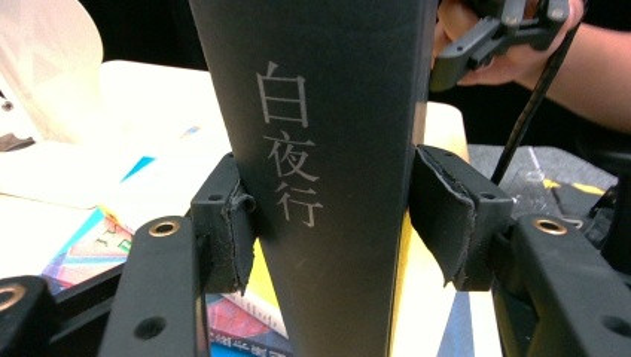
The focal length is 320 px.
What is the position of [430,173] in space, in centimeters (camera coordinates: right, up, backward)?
(3.2, 0.1, -8.7)

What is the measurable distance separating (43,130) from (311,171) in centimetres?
42.8

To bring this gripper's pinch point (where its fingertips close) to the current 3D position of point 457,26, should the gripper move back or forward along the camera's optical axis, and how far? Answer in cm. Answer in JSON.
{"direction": "forward", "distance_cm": 10.0}

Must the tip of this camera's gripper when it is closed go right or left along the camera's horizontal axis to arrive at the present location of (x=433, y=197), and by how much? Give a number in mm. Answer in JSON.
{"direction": "right", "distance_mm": 21}

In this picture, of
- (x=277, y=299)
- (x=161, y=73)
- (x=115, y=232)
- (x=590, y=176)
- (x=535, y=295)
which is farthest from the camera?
(x=590, y=176)

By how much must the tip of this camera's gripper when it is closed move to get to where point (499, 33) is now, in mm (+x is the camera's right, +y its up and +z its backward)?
(88, 84, -58)

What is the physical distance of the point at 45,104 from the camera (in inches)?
13.34

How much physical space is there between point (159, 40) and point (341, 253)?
4.463 ft

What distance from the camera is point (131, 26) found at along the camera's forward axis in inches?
46.43

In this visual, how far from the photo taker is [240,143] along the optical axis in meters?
0.075

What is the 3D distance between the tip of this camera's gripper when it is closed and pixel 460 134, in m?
0.352

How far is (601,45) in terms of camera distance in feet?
0.958

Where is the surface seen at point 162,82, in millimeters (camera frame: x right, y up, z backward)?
(-238, 151, -506)

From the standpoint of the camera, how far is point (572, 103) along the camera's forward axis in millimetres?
331

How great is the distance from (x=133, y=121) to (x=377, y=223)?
16.93 inches

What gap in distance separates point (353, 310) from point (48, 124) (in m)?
0.416

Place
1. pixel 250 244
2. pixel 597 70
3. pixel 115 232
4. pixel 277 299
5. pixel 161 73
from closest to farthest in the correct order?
pixel 250 244
pixel 277 299
pixel 115 232
pixel 597 70
pixel 161 73

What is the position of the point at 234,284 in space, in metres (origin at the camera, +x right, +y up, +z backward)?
(-0.020, -0.027, -0.083)

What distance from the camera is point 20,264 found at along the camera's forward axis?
248 mm

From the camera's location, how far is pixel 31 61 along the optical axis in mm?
305

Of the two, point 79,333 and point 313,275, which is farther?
point 313,275

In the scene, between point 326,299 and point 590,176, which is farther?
point 590,176

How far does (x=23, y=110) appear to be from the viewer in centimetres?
34.6

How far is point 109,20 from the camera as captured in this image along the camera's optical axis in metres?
1.180

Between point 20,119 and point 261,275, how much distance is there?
0.353 meters

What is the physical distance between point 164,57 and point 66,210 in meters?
1.113
